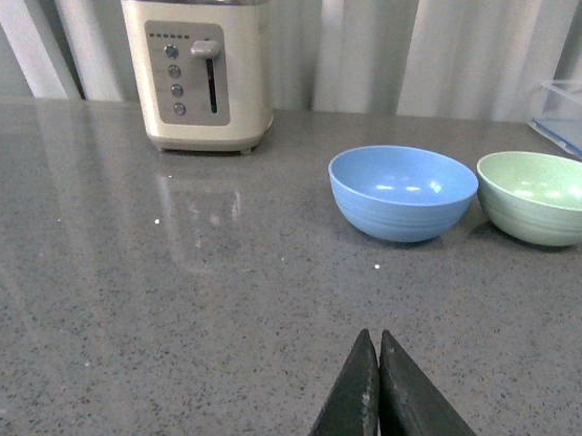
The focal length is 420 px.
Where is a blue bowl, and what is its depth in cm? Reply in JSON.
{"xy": [403, 193], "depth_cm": 43.5}
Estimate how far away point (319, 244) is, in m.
0.376
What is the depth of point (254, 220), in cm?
40.8
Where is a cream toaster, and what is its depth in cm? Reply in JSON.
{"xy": [200, 73], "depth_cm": 47.4}
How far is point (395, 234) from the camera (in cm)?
35.0
